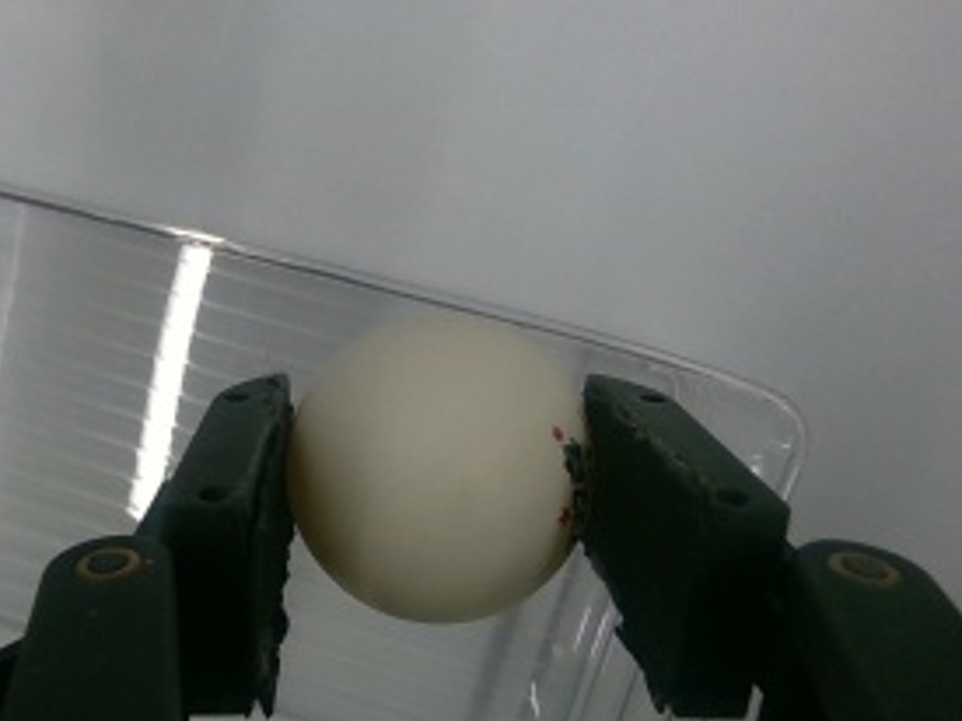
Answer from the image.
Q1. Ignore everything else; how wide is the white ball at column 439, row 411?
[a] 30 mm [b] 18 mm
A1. [a] 30 mm

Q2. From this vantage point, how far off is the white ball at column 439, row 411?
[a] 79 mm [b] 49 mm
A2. [a] 79 mm

